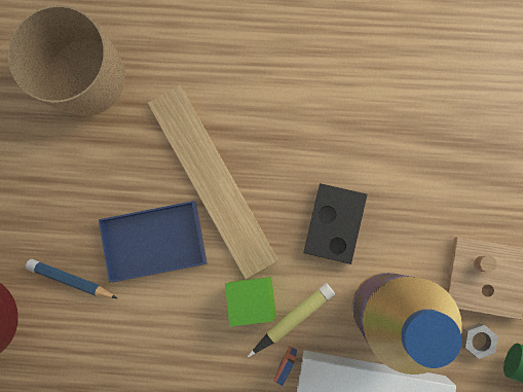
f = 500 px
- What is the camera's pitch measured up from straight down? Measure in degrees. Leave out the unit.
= 10
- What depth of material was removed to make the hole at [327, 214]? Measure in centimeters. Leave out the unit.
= 0.5
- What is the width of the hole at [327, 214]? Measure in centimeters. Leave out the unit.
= 1.6
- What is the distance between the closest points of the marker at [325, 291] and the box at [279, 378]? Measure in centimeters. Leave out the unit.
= 1.0
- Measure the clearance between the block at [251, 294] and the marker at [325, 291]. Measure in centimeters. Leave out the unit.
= 0.5
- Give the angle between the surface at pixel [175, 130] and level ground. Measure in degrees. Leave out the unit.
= 0
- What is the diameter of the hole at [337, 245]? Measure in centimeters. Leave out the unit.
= 1.5
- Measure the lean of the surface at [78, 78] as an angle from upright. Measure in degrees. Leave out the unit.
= 90
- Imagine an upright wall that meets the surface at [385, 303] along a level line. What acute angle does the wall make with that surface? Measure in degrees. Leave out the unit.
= 26
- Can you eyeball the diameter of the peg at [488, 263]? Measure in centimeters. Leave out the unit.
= 1.4
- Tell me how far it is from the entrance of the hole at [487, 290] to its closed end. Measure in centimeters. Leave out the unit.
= 0.9
